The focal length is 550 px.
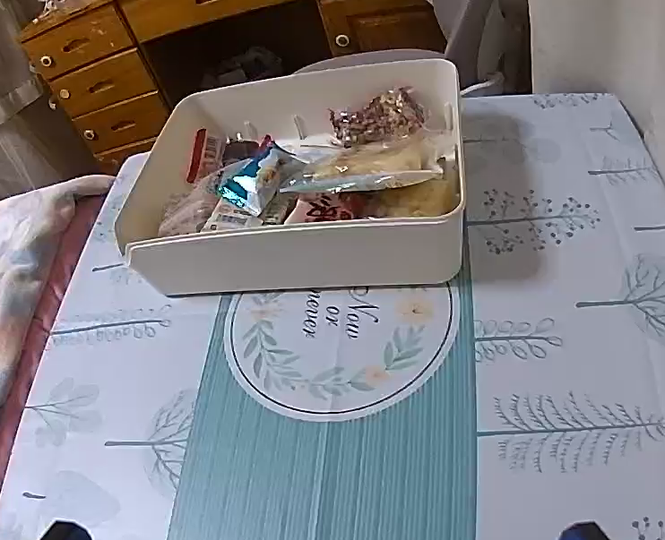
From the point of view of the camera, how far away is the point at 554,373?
15.32 inches

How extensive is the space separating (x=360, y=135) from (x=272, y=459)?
357mm

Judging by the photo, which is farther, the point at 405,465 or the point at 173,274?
the point at 173,274

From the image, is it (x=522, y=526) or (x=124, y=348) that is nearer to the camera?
(x=522, y=526)

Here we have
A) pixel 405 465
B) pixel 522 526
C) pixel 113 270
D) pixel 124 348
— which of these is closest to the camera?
pixel 522 526

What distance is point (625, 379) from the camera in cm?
37.2

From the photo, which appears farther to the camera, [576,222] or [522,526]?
[576,222]

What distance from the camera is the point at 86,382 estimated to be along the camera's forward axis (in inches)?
19.33

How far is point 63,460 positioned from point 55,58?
134.4 centimetres

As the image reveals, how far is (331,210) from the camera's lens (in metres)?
0.474

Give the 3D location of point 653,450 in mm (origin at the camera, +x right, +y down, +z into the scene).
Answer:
(234, 120, 330)

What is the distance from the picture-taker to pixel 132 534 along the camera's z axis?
378mm

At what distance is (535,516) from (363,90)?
18.09 inches

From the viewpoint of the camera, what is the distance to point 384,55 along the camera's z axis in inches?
44.15

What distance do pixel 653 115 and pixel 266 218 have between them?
405 millimetres

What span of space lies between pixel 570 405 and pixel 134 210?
0.432 metres

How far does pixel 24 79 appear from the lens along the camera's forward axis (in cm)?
144.7

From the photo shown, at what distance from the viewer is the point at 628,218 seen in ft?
1.535

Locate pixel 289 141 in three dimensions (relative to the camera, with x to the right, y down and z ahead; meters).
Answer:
(-0.050, -0.157, 0.649)

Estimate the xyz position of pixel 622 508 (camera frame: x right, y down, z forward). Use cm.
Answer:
(20.1, 15.4, 31.0)

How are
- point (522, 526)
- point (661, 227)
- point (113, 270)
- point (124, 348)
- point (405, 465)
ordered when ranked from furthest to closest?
point (113, 270), point (124, 348), point (661, 227), point (405, 465), point (522, 526)

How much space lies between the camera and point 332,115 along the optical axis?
597 mm

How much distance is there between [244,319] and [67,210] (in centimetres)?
55.7
